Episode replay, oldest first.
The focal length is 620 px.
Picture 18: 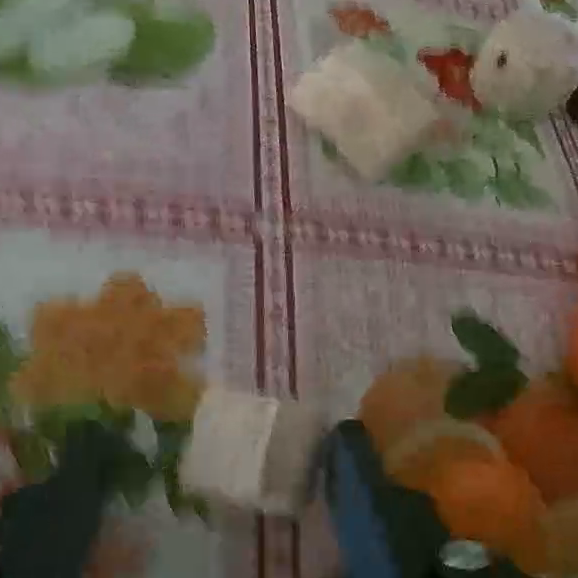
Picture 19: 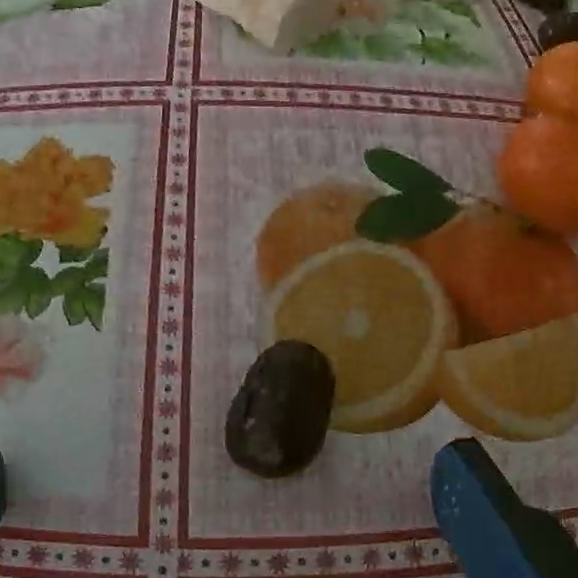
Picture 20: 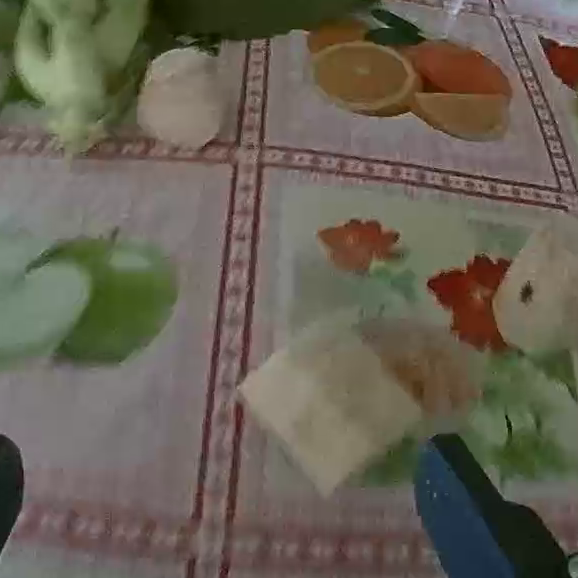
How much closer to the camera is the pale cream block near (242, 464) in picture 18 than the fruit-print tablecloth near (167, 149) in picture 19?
5.1 centimetres.
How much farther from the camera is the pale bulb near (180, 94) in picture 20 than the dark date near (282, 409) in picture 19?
7.8 centimetres.
